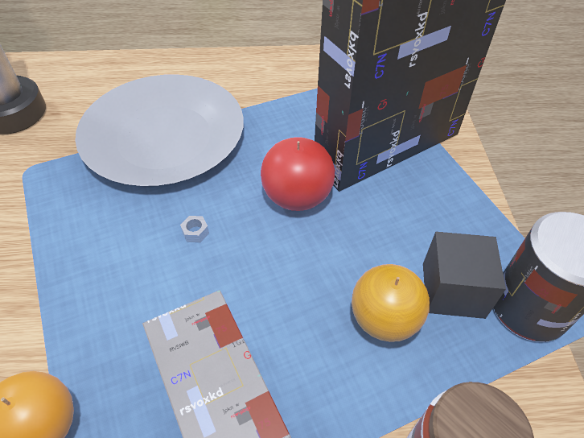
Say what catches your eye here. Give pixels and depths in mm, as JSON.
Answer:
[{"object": "plate", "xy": [159, 130], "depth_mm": 637}, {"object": "cube", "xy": [463, 274], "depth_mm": 444}, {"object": "can", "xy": [557, 275], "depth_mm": 389}, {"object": "nut", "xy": [195, 223], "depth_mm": 542}]

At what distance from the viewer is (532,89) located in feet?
5.880

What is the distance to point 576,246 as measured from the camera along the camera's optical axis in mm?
400

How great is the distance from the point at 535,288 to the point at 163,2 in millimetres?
2137

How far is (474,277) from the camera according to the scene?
17.44 inches

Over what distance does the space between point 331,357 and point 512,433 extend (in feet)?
0.573

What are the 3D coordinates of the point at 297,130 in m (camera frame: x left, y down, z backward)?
(-0.007, -0.115, -0.644)

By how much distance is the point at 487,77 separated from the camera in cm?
183.4

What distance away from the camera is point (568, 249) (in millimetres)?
398

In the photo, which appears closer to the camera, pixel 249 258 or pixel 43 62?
pixel 249 258

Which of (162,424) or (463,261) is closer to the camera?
(162,424)

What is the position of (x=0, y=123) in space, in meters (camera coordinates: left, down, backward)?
(0.364, -0.119, -0.619)

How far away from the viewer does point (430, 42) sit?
0.478 meters

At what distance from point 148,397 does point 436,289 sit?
0.893ft

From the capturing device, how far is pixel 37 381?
1.261 feet

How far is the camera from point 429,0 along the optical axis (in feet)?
1.433

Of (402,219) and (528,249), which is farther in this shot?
(402,219)

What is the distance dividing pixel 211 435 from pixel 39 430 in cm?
13.0
